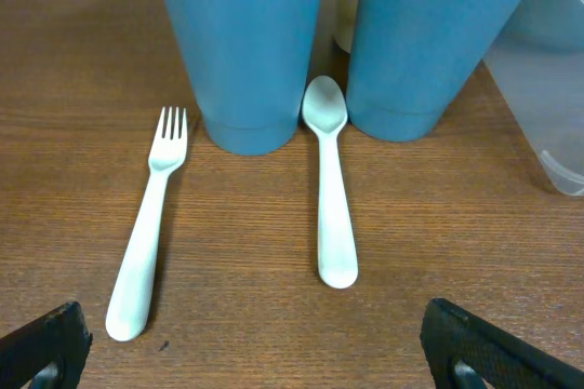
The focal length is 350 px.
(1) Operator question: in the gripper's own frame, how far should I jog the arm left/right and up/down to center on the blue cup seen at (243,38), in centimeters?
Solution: Left by 0.6 centimeters; up by 6.6 centimeters.
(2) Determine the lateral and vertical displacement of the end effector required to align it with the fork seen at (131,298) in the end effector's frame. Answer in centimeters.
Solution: Left by 6.8 centimeters; down by 6.2 centimeters.
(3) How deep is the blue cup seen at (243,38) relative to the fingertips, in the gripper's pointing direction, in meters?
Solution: 0.114 meters.
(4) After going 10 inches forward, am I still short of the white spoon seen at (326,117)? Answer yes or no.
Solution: No.
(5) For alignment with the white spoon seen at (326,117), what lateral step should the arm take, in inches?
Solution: Right by 1.9 inches.
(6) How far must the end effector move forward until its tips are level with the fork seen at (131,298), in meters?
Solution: 0.075 meters.
